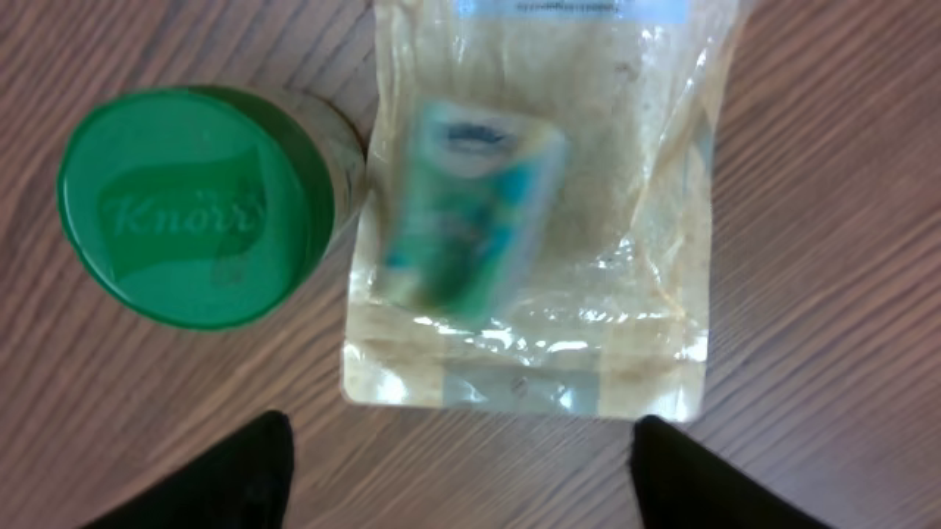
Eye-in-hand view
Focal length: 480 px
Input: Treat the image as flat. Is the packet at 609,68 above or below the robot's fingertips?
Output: above
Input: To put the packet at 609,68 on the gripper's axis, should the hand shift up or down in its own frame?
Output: up
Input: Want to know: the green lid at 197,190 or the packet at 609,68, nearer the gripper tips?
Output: green lid
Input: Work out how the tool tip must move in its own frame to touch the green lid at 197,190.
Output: 0.069 m left; 0.037 m up; 0.046 m forward
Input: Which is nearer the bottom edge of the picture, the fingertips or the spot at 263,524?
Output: the spot at 263,524
